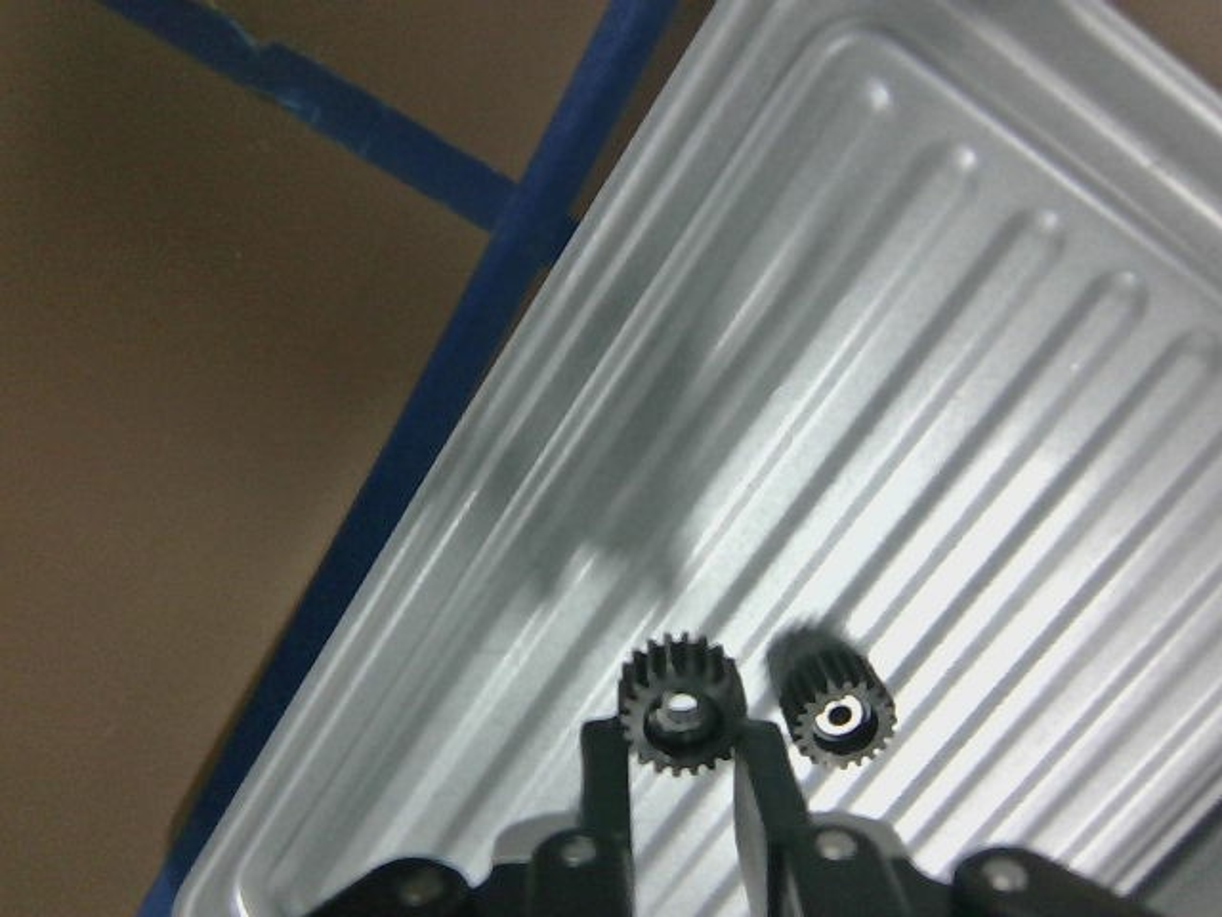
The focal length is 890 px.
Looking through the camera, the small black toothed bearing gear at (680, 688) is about 16 centimeters away.
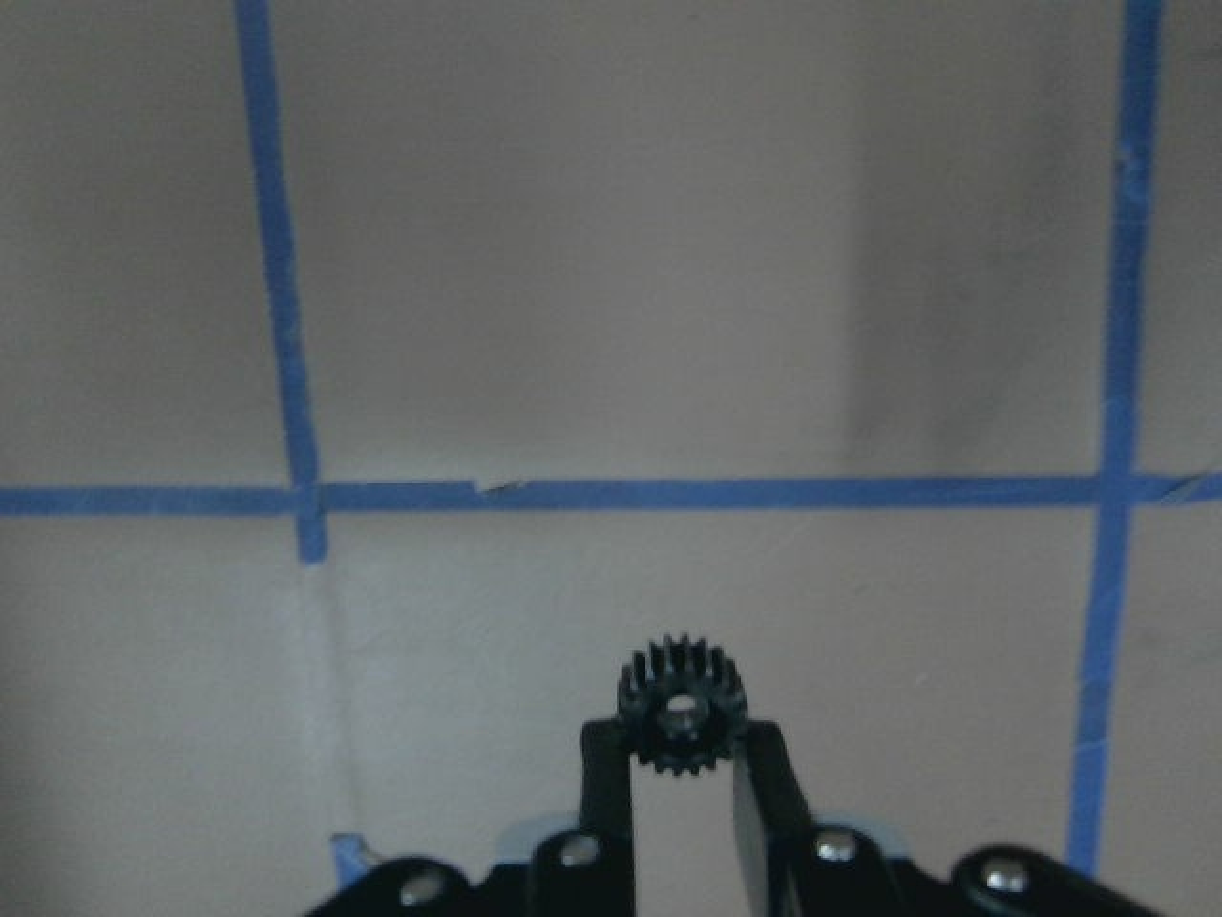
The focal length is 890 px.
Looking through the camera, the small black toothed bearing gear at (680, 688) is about 16 centimeters away.
